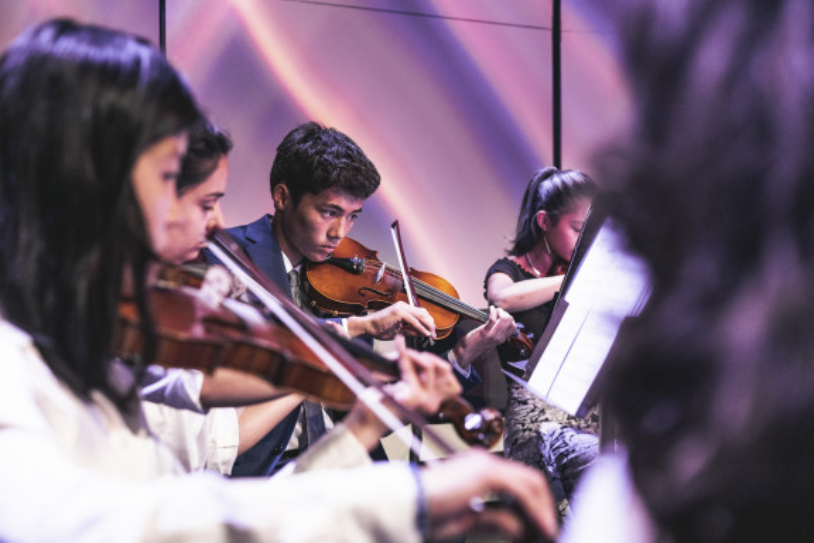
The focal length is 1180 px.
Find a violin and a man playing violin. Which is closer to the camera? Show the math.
Violin: pixel (267, 351), depth ≈ 132.8 cm
Man playing violin: pixel (314, 235), depth ≈ 223.7 cm
Depths: 132.8 < 223.7
Closer: violin
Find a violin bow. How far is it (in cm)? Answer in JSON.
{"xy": [321, 344], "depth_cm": 140.9}
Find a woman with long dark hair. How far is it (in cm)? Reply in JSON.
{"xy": [532, 311], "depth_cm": 259.4}
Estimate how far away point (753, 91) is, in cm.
97.0
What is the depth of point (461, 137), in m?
3.146
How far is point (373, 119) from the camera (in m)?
2.974
